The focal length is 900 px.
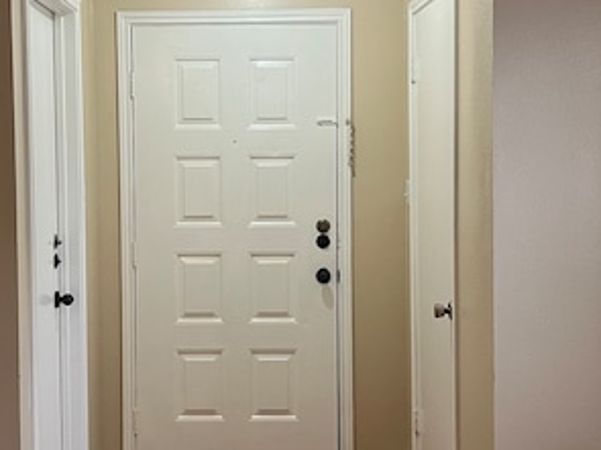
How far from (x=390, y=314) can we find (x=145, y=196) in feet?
3.82

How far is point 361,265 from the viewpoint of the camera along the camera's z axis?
12.8 ft

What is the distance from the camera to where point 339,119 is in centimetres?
384

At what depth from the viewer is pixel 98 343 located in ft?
12.5

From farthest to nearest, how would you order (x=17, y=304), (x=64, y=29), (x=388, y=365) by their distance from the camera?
(x=388, y=365), (x=64, y=29), (x=17, y=304)

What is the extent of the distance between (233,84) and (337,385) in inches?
53.9

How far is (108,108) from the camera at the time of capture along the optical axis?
3777mm

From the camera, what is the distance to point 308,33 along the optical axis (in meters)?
3.80

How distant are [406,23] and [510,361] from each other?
174 cm

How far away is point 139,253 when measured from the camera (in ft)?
12.6

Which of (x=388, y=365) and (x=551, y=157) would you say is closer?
(x=551, y=157)

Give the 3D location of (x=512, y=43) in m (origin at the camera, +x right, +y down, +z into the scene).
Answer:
(0.58, -0.50, 2.51)

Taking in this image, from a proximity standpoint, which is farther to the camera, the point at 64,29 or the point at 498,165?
the point at 64,29

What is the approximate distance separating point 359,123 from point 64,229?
4.32 feet

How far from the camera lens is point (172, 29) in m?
3.76

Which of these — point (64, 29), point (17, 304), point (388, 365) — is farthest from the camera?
point (388, 365)

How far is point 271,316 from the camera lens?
12.8 feet

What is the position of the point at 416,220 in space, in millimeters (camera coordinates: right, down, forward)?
(464, -18, 3680)

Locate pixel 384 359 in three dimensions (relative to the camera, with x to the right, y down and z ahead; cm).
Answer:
(35, 58, 393)

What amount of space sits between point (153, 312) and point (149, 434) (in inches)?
21.1

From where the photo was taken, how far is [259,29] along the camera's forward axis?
3.78 meters

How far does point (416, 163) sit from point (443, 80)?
0.56 m
